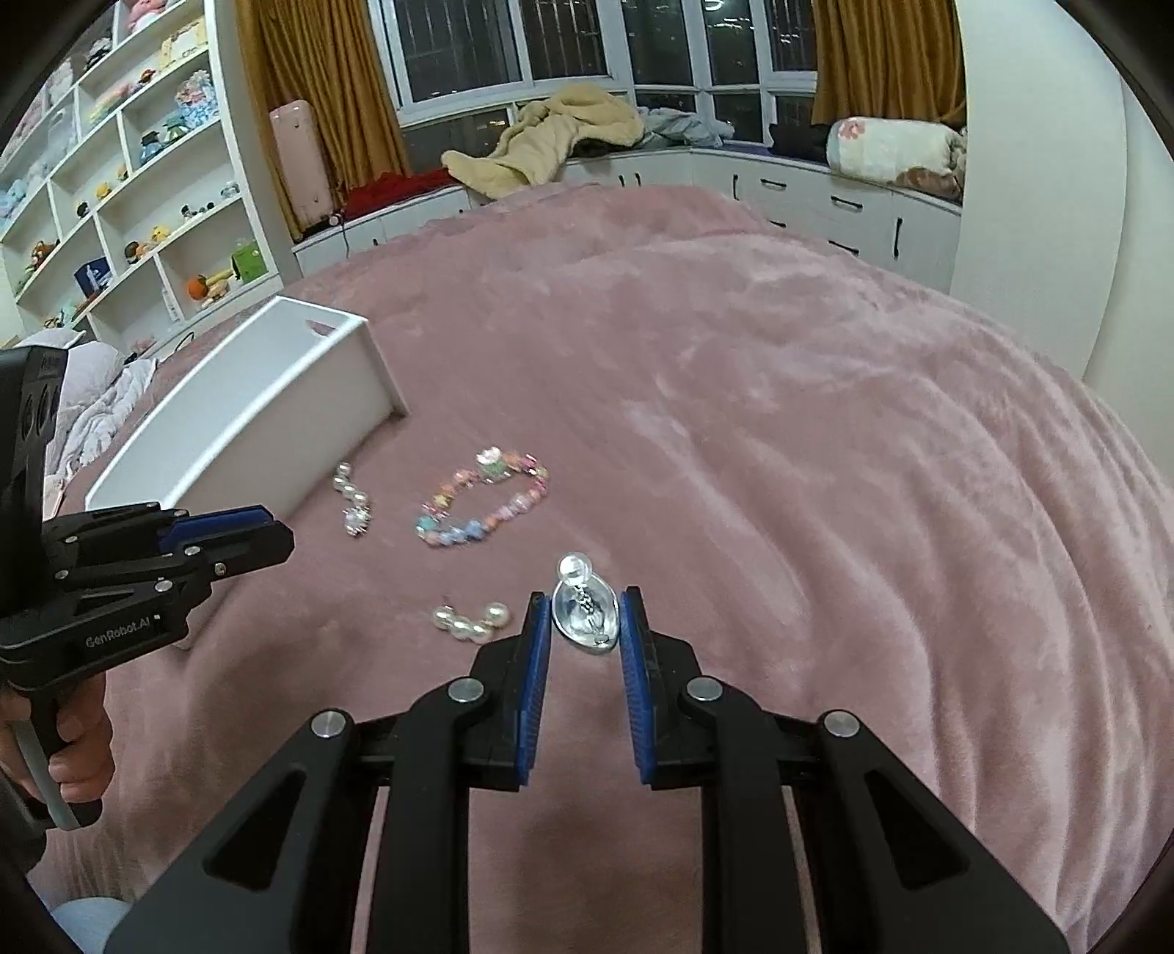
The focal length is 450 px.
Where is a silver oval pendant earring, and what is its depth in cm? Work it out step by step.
Pixel: (585, 618)
Edges: (552, 605), (617, 601)
Apparent size = sqrt((617 - 552)^2 + (605 - 601)^2) = 65 px
Physical size ≈ 1.7 cm
Depth = focal length * physical size / apparent size = 450 * 1.7 / 65 = 11.8 cm
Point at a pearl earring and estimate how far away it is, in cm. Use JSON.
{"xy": [467, 627], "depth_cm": 20.7}
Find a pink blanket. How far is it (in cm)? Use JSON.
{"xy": [808, 441], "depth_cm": 25.8}
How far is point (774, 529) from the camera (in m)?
0.221
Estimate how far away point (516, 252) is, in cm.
53.4
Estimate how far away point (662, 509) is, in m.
0.245
